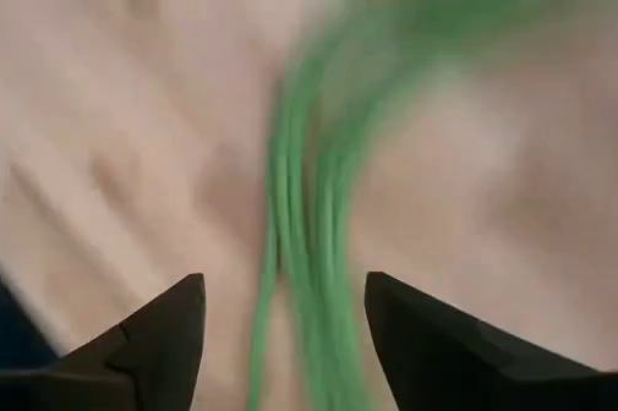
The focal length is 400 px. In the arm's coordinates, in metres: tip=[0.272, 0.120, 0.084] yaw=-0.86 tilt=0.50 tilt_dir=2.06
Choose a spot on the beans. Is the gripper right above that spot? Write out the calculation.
Beans: pixel (329, 198)
Going straight down, the gripper lands at: (369, 216)
Offset right in the image ≈ -0.019 m
Offset up in the image ≈ 0.007 m
Image right, in the arm's axes = (cos(yaw), sin(yaw)) = (cos(-0.86), sin(-0.86)) = (0.652, -0.758)
Image up, in the arm's axes = (-sin(yaw), cos(yaw)) = (0.758, 0.652)
Move = offset right * image right + offset up * image up = -0.019 * (0.652, -0.758) + 0.007 * (0.758, 0.652) = (-0.007, 0.019) m
New position = tip + move = (0.272, 0.120) + (-0.007, 0.019) = (0.265, 0.139) m
Distance to move = sqrt((-0.007)^2 + 0.019^2) = 0.02025 m
Lined up (within 0.02 m)? 0.02025 >= 0.02, so no
